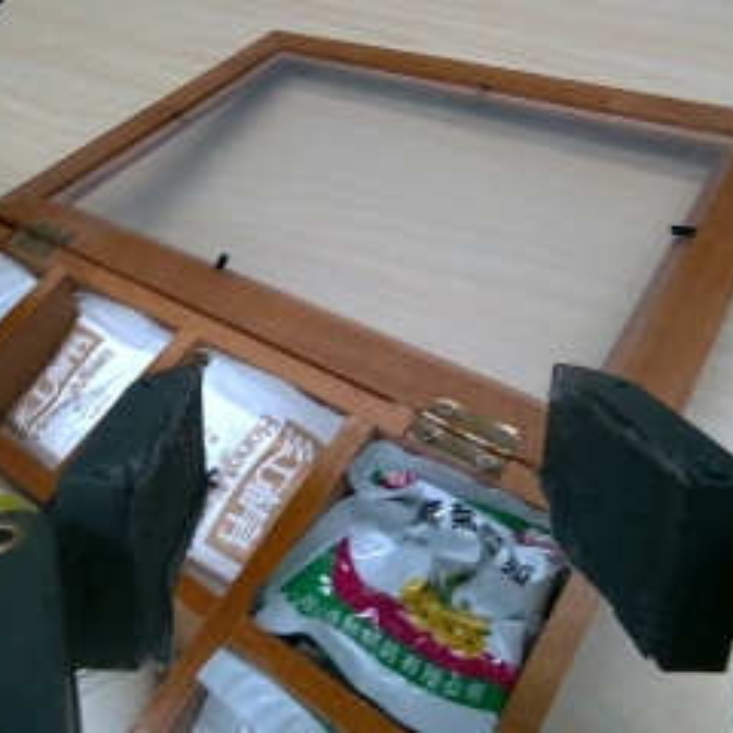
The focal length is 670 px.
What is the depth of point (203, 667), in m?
0.14
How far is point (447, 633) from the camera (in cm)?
14.4
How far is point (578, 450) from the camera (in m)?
0.08
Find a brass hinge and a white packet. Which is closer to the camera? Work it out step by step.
Brass hinge: at (477, 438), depth ≈ 16.3 cm
White packet: at (270, 429), depth ≈ 19.2 cm
Depths: 16.3 < 19.2
Answer: brass hinge
